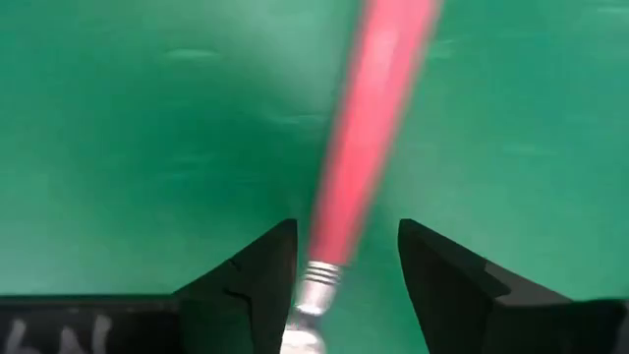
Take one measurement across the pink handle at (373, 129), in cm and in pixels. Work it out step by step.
True span ~ 2.1 cm
Edges: (340, 119), (393, 136)
Apparent span = sqrt((393 - 340)**2 + (136 - 119)**2) = 56 px
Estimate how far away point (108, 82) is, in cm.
9.3
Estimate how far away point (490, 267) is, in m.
0.070
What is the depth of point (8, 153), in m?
0.093
